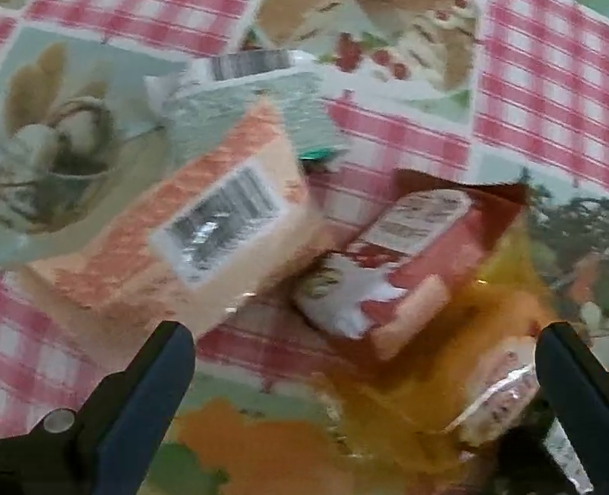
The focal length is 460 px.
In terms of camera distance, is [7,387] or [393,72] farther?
[393,72]

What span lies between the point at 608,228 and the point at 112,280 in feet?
0.737

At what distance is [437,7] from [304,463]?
230 mm

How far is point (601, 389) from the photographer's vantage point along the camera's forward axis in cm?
7.4

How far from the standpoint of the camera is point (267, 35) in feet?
0.662

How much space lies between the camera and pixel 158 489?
6.15 inches

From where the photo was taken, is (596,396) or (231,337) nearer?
(596,396)

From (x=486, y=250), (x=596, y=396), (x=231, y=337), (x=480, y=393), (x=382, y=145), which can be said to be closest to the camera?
(x=596, y=396)

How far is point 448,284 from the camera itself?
0.145 m

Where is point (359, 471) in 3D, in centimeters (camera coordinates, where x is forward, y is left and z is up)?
(16.5, -1.9, -8.9)

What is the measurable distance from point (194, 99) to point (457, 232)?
10.7 cm

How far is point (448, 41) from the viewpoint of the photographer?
8.28 inches

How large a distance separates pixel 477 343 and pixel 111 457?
11.3 cm

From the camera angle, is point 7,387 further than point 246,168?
Yes

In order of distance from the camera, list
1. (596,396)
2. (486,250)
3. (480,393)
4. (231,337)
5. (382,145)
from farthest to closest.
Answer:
(382,145) > (231,337) > (486,250) > (480,393) > (596,396)

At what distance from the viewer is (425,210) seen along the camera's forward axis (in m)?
0.156

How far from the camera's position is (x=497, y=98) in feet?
0.675

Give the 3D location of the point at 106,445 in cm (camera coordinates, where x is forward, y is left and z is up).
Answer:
(7.1, 3.6, -3.5)

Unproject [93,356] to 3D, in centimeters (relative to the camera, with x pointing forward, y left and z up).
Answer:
(14.1, 7.2, -3.8)

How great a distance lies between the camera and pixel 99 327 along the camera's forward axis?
0.427ft

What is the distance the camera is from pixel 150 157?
0.185m

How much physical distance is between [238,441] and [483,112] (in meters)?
0.184

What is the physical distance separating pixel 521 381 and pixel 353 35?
0.562 ft
